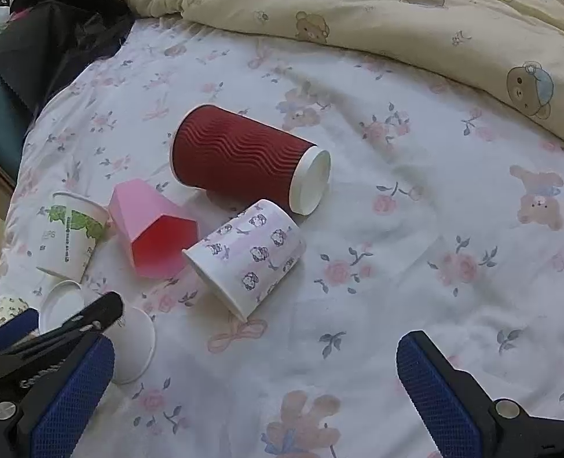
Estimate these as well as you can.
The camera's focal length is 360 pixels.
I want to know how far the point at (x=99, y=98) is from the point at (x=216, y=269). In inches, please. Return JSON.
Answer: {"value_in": 19.1}
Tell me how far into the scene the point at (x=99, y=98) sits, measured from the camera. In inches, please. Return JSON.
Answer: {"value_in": 21.0}
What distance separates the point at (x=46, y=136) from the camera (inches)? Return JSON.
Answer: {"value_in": 19.8}
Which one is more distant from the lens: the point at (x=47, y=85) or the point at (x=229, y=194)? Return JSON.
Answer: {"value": "point at (x=47, y=85)"}
